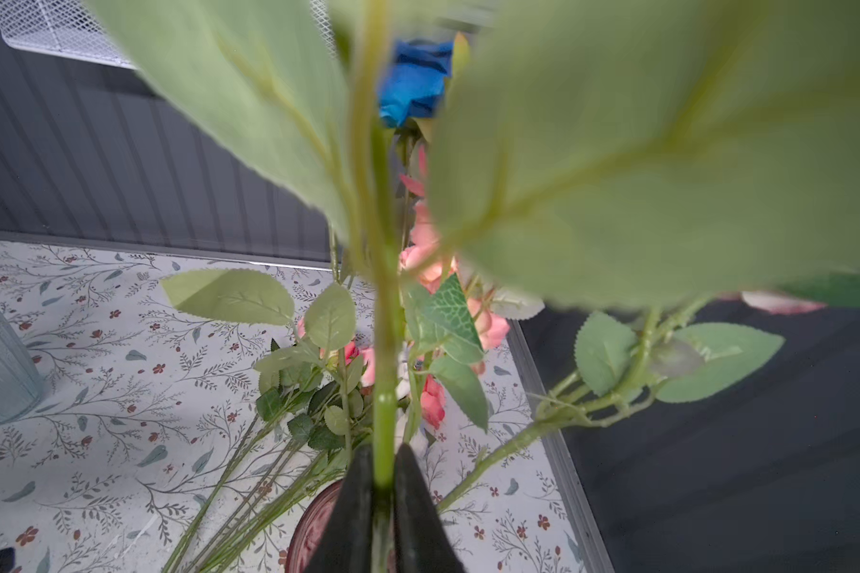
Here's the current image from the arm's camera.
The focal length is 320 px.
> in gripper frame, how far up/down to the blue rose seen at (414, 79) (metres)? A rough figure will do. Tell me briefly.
It's 0.10 m up in the gripper's frame.
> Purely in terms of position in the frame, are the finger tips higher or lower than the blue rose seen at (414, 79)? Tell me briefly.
In the frame, the finger tips appear lower than the blue rose seen at (414, 79).
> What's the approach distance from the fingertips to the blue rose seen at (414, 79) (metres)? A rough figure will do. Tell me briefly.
0.15 m more.
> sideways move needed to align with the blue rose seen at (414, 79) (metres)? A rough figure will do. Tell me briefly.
I'd say 0.02 m right.
